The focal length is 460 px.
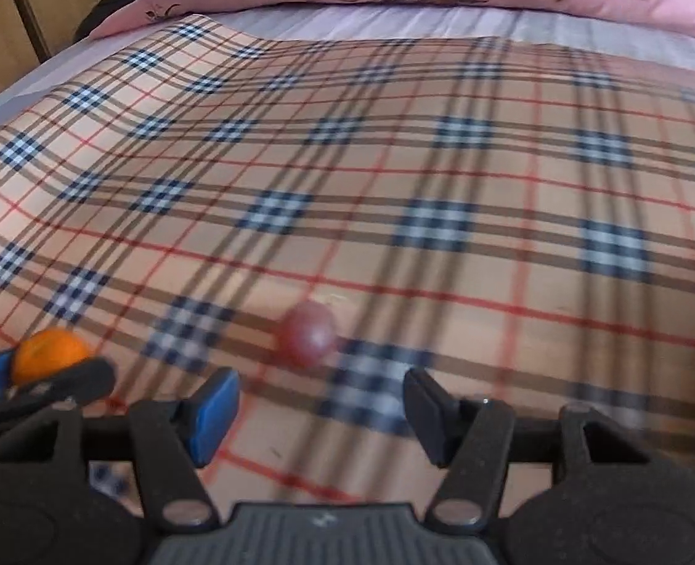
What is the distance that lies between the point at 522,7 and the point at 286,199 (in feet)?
1.747

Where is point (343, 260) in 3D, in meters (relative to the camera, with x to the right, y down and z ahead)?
(-0.002, -0.011, 0.241)

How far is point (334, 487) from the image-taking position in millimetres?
162

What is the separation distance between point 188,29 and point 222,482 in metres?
0.549

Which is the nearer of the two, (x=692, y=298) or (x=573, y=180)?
(x=692, y=298)

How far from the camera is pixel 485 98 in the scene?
325mm

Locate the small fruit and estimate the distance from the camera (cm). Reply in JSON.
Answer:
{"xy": [306, 334], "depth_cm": 20.1}

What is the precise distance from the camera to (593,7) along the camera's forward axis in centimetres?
50.8

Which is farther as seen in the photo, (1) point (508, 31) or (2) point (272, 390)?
(1) point (508, 31)

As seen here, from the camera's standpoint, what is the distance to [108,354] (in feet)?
0.743

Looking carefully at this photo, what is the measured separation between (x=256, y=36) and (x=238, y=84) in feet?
0.502

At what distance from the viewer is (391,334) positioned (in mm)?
205

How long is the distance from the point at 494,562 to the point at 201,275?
0.758 feet

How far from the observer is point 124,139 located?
39.4cm

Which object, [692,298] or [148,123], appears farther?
[148,123]

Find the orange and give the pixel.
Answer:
[48, 353]

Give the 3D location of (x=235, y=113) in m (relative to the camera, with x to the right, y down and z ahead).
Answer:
(-0.102, -0.154, 0.393)

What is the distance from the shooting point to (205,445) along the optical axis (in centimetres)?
9.3

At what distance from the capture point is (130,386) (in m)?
0.211
